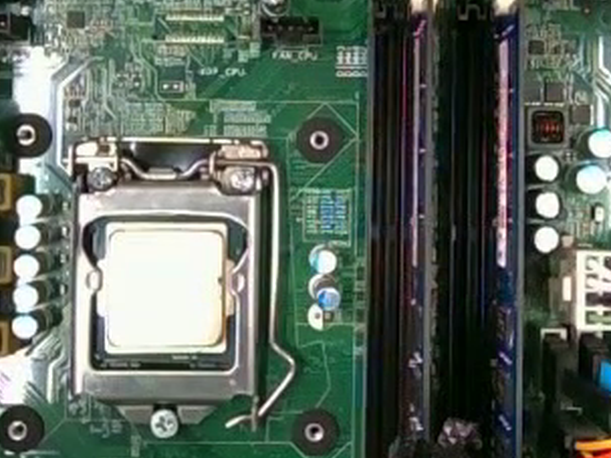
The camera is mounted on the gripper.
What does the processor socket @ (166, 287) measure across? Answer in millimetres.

Around 49 mm across.

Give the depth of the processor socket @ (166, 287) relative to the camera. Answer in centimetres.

19.9 cm or so.

